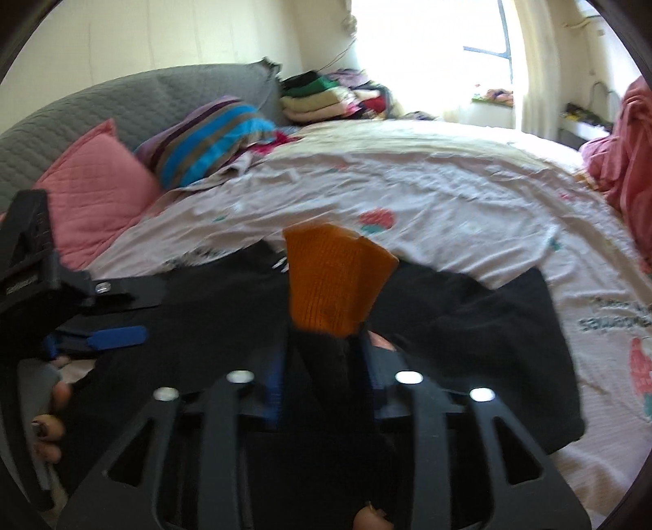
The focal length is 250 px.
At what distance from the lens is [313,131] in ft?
4.07

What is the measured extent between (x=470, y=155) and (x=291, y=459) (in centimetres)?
73.3

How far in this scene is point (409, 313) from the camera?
209 millimetres

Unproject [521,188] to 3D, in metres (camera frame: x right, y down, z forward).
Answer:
(0.421, -0.169, 0.388)

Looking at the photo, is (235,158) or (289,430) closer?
(289,430)

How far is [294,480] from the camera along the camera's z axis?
0.364 feet

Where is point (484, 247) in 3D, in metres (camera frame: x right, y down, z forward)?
(0.214, -0.027, 0.284)

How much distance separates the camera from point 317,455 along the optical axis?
0.413 feet

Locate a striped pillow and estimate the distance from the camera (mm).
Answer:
[212,139], 717 mm

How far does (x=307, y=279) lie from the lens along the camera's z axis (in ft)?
0.35

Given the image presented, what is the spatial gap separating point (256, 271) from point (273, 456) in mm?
208

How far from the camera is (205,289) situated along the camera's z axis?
0.909 ft

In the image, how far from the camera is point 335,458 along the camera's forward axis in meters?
0.12

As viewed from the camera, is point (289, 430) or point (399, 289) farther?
point (399, 289)

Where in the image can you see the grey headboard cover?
[122,102]

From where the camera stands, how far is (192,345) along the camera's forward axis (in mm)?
214

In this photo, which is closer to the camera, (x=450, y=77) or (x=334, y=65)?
(x=450, y=77)

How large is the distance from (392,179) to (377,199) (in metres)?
0.10

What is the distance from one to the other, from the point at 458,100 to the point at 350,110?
137.9cm

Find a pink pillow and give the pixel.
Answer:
(94, 192)

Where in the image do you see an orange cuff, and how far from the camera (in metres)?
(330,281), 0.102 metres
